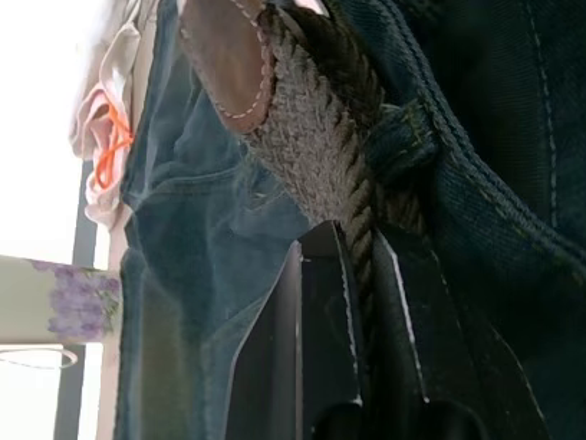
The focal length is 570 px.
Measure the straight-line distance from the belt at column 321, row 168 to the spot at column 496, row 365. (Unit: millimeters) -> approximately 52 millimeters
I need to know if the spot at column 289, row 22 is closer than 70 millimeters to the camera. -> no
What's the depth of the belt at column 321, row 168 in this frame, in millimeters? -> approximately 106 millimeters
